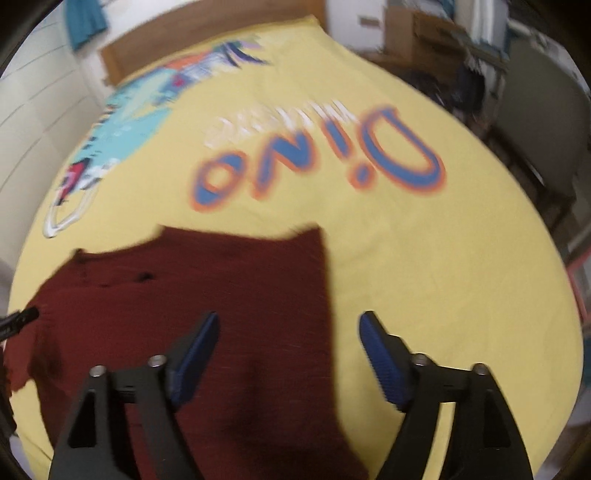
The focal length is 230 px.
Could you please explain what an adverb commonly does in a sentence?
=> An adverb commonly modifies a verb, an adjective or another adverb.
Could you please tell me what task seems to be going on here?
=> It looks like a robot is handling or folding a garment laid out on a bed.
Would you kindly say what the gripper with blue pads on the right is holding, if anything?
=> The gripper on the right does not appear to be holding anything.
Compared with pixel <176, 199>, is the sweater near <207, 280> closer to the camera? Return a boolean.
=> True
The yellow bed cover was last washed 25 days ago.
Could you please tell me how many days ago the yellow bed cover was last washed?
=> The yellow bed cover was last washed 25 days ago.
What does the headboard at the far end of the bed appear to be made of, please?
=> Wood, by the look of it
